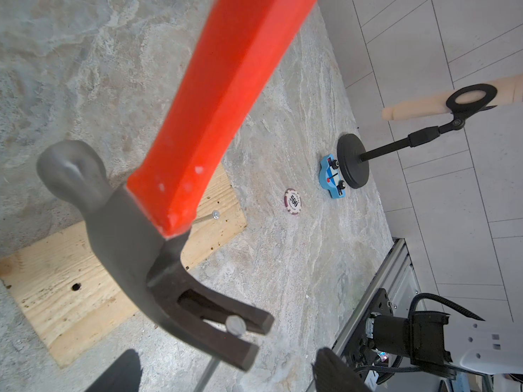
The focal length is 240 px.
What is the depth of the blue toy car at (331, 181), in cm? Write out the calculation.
Actual size ≈ 7.5 cm
Edge pixels: (324, 157), (336, 198)
Size in pixels = sqrt((336 - 324)^2 + (198 - 157)^2) = 43 px
Distance from the camera = focal length * actual size / size in pixels = 240 * 7.5 / 43 = 41.9 cm
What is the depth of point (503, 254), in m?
0.523
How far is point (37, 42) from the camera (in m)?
0.202
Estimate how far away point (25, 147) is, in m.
0.188
